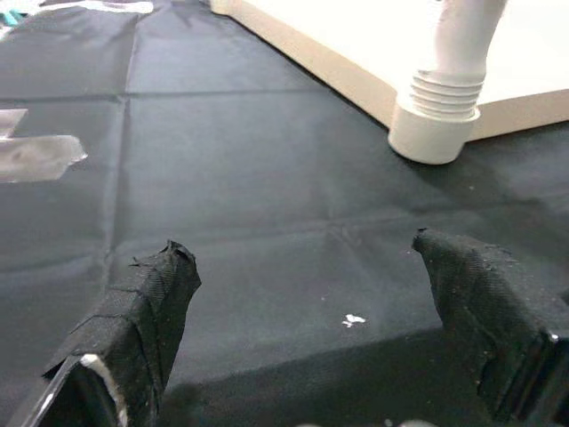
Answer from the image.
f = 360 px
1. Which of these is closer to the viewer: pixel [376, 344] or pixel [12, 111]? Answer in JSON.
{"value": "pixel [376, 344]"}
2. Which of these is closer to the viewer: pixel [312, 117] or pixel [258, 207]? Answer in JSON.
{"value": "pixel [258, 207]"}
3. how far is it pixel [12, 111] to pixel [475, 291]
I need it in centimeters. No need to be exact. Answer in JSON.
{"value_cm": 35}
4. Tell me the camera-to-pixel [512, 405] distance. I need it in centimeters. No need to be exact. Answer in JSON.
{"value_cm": 7}
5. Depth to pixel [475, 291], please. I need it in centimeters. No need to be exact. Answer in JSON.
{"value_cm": 8}
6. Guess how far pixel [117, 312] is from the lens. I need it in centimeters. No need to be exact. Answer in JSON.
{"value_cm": 7}
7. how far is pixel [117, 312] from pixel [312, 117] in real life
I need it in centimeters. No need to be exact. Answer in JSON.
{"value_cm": 28}
